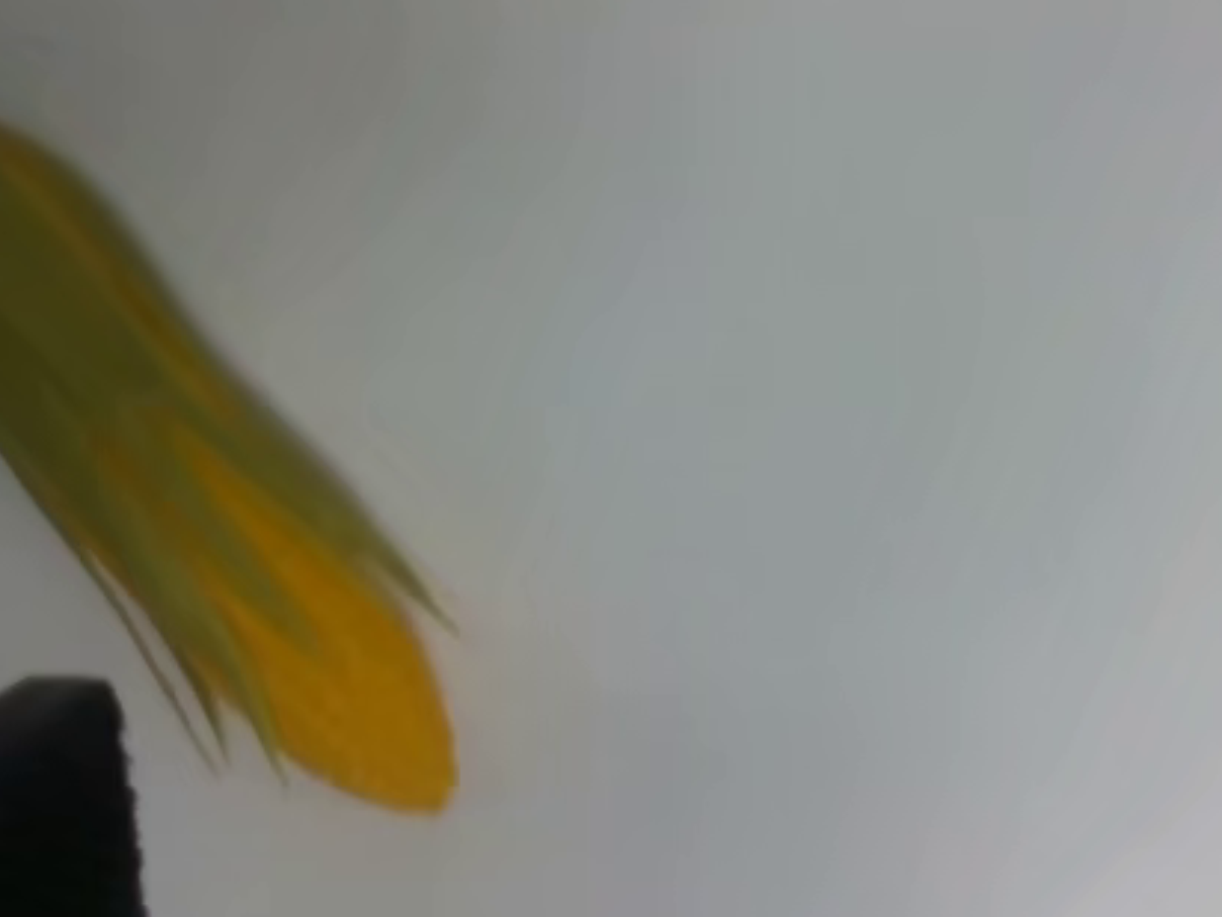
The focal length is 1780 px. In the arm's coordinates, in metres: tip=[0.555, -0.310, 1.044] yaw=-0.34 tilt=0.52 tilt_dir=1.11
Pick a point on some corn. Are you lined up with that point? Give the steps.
Corn: at (220, 535)
Where the gripper would land: (759, 660)
Offset right in the picture ≈ -0.119 m
Offset up in the picture ≈ 0.029 m
Picture right, in the arm's axes = (cos(yaw), sin(yaw)) = (cos(-0.34), sin(-0.34)) = (0.943, -0.333)
Picture up, in the arm's axes = (-sin(yaw), cos(yaw)) = (0.333, 0.943)
Move = offset right × picture right + offset up × picture up = -0.119 × (0.943, -0.333) + 0.029 × (0.333, 0.943) = (-0.103, 0.067) m
Target = tip + move = (0.555, -0.310) + (-0.103, 0.067) = (0.452, -0.243) m
Distance to move = √((-0.103)² + 0.067²) = 0.123 m
Lined up (within 0.02 m)? 0.123 ≥ 0.02, so no
